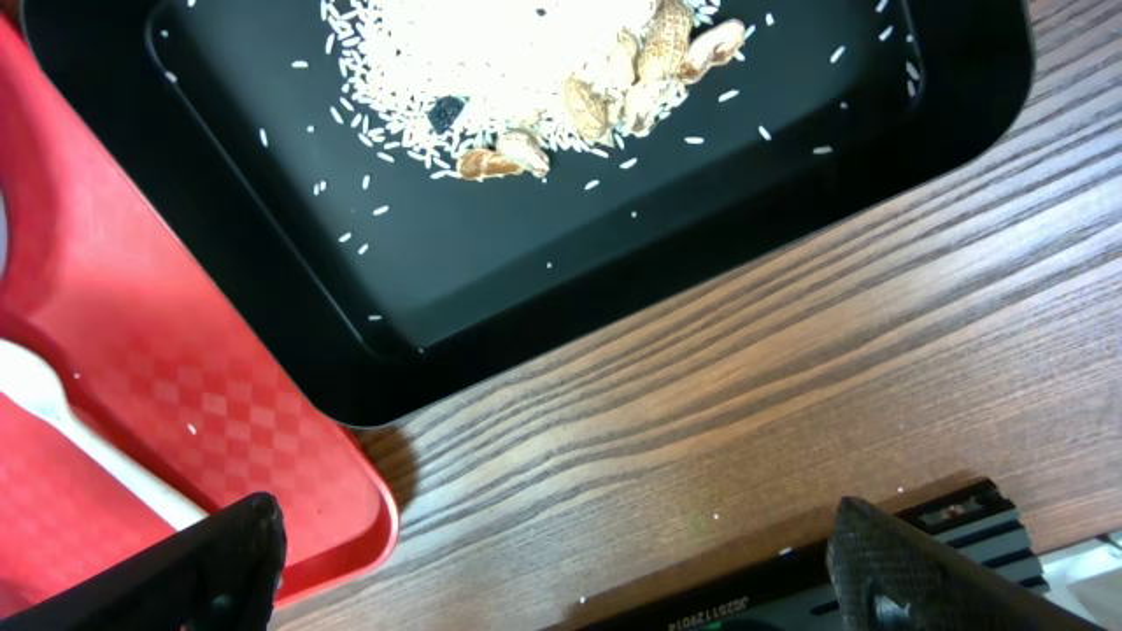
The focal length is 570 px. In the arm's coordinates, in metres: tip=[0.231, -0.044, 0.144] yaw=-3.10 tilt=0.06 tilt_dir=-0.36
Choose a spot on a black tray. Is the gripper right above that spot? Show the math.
Black tray: at (512, 262)
Where the gripper would land: (576, 253)
Gap right in the picture ≈ -0.027 m
Gap up in the picture ≈ -0.005 m
Picture right, in the arm's axes = (cos(yaw), sin(yaw)) = (cos(-3.10), sin(-3.10)) = (-0.999, -0.042)
Picture up, in the arm's axes = (-sin(yaw), cos(yaw)) = (0.042, -0.999)
Move = gap right × picture right + gap up × picture up = -0.027 × (-0.999, -0.042) + (-0.005) × (0.042, -0.999) = (0.027, 0.006) m
New position = tip + move = (0.231, -0.044) + (0.027, 0.006) = (0.258, -0.038) m
Length of the move = √(0.027² + 0.006²) = 0.028 m
Lined up (within 0.02 m)? 0.028 ≥ 0.02, so no
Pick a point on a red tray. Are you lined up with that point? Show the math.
Red tray: at (114, 307)
Where the gripper would land: (576, 253)
Gap right in the picture ≈ -0.215 m
Gap up in the picture ≈ -0.032 m
Picture right, in the arm's axes = (cos(yaw), sin(yaw)) = (cos(-3.10), sin(-3.10)) = (-0.999, -0.042)
Picture up, in the arm's axes = (-sin(yaw), cos(yaw)) = (0.042, -0.999)
Move = gap right × picture right + gap up × picture up = -0.215 × (-0.999, -0.042) + (-0.032) × (0.042, -0.999) = (0.213, 0.041) m
New position = tip + move = (0.231, -0.044) + (0.213, 0.041) = (0.444, -0.003) m
Length of the move = √(0.213² + 0.041²) = 0.217 m
Lined up (within 0.02 m)? 0.217 ≥ 0.02, so no
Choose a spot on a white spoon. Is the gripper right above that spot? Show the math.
White spoon: at (28, 379)
Where the gripper would land: (576, 253)
Gap right in the picture ≈ -0.263 m
Gap up in the picture ≈ -0.068 m
Picture right, in the arm's axes = (cos(yaw), sin(yaw)) = (cos(-3.10), sin(-3.10)) = (-0.999, -0.042)
Picture up, in the arm's axes = (-sin(yaw), cos(yaw)) = (0.042, -0.999)
Move = gap right × picture right + gap up × picture up = -0.263 × (-0.999, -0.042) + (-0.068) × (0.042, -0.999) = (0.260, 0.079) m
New position = tip + move = (0.231, -0.044) + (0.260, 0.079) = (0.491, 0.035) m
Length of the move = √(0.260² + 0.079²) = 0.272 m
Lined up (within 0.02 m)? 0.272 ≥ 0.02, so no
